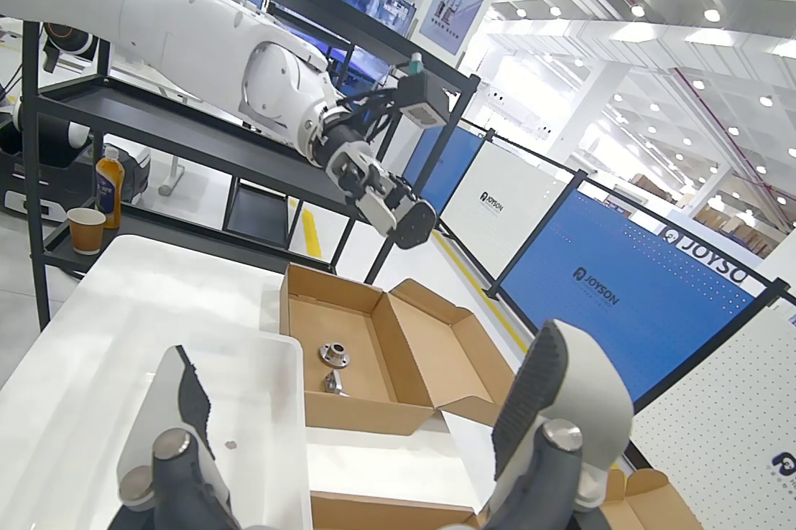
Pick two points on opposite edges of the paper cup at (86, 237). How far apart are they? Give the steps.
Real span ≈ 9.9 cm
Edge pixels: (86, 208), (86, 254)
Span in pixels = 254 - 208 = 46 px
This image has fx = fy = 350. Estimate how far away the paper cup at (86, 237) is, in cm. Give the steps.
Distance from the camera = focal length · real span / span in pixels = 350 · 9.9 / 46 = 75.3 cm
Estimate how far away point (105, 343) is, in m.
0.396
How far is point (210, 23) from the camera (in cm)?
35.1
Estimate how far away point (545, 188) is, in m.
2.327
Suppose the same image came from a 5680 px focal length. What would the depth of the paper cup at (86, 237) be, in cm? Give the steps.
Distance from the camera = focal length · real span / span in pixels = 5680 · 9.9 / 46 = 1222.4 cm
